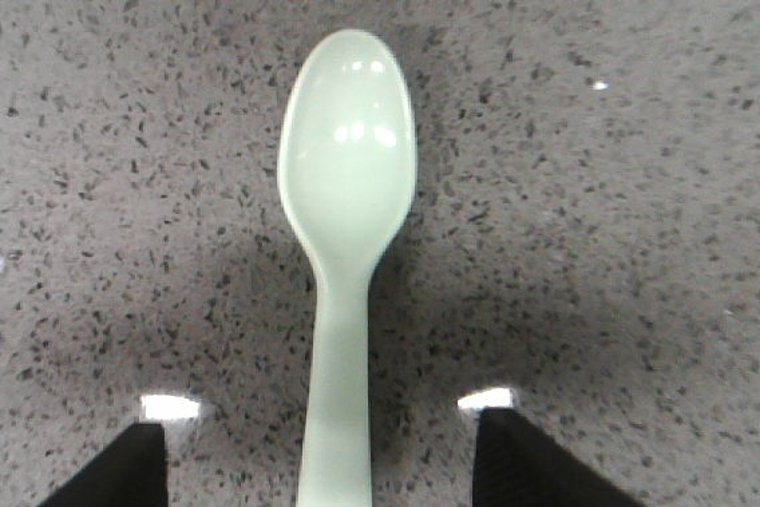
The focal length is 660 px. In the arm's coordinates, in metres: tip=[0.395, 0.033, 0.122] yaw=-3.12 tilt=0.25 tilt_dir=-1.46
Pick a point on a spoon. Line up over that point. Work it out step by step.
Spoon: pixel (348, 133)
Where the gripper would land: (318, 387)
Offset right in the image ≈ 0.006 m
Offset up in the image ≈ 0.064 m
Image right, in the arm's axes = (cos(yaw), sin(yaw)) = (cos(-3.12), sin(-3.12)) = (-1.000, -0.022)
Image up, in the arm's axes = (-sin(yaw), cos(yaw)) = (0.022, -1.000)
Move = offset right × image right + offset up × image up = 0.006 × (-1.000, -0.022) + 0.064 × (0.022, -1.000) = (-0.005, -0.064) m
New position = tip + move = (0.395, 0.033) + (-0.005, -0.064) = (0.390, -0.031) m
Distance to move = √((-0.005)² + (-0.064)²) = 0.064 m
Lined up to begin with (within 0.02 m)? 0.064 ≥ 0.02, so no
